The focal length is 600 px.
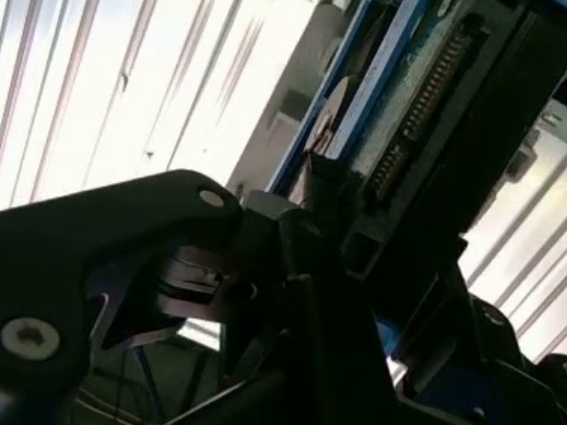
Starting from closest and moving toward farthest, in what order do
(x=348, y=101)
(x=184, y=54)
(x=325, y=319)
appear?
1. (x=325, y=319)
2. (x=348, y=101)
3. (x=184, y=54)

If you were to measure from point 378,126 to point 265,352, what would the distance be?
0.067m

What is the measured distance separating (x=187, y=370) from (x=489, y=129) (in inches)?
65.59

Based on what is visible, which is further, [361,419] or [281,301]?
[281,301]

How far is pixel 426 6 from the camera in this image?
0.502 ft

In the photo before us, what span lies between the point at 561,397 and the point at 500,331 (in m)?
0.017

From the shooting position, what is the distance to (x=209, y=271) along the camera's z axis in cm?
11.0

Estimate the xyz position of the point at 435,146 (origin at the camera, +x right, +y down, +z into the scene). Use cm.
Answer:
(3.1, -1.3, 12.0)

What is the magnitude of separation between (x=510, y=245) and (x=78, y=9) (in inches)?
16.43

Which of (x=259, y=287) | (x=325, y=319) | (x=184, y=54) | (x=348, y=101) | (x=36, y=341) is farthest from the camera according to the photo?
(x=184, y=54)

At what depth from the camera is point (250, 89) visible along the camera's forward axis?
1.645ft

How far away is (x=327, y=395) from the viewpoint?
0.244 feet

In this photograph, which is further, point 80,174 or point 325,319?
point 80,174

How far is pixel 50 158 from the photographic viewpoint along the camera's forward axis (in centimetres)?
55.4

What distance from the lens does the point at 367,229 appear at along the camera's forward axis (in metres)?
0.124

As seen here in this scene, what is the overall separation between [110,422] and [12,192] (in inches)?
54.54

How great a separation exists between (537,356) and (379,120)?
533 millimetres

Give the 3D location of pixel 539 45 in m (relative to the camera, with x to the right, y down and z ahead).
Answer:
(0.048, -0.032, 0.111)

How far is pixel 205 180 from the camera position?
115 millimetres

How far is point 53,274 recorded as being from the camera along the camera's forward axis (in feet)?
0.260

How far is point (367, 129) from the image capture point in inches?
6.16

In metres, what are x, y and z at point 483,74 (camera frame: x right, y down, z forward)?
(0.039, -0.027, 0.115)

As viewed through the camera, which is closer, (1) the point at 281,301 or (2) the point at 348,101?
(1) the point at 281,301
